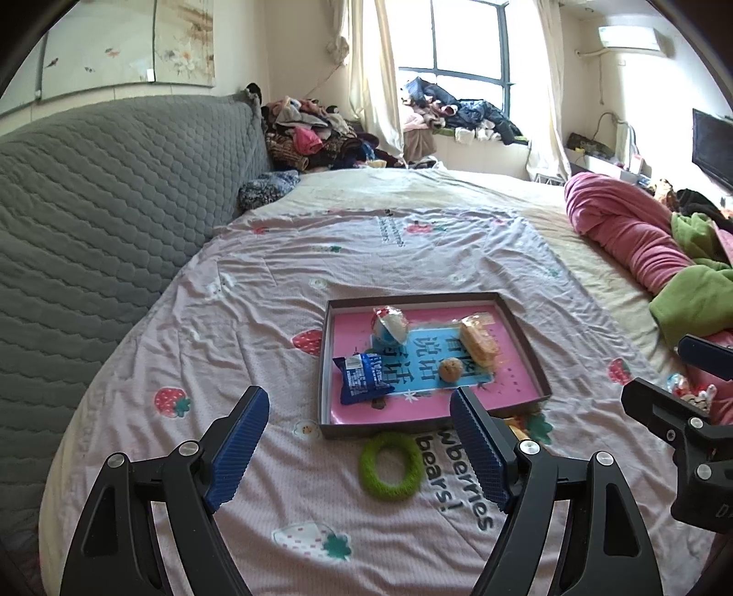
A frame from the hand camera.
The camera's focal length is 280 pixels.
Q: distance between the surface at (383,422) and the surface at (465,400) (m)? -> Best guess: 0.219 meters.
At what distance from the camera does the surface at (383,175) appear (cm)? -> About 134.1 centimeters.
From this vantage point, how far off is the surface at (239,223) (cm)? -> I'd estimate 79.9 centimeters.
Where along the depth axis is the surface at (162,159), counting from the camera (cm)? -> It's 60.9 centimeters away.
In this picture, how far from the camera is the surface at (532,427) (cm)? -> The depth is 30.1 centimeters.
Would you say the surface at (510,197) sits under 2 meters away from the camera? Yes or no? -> yes
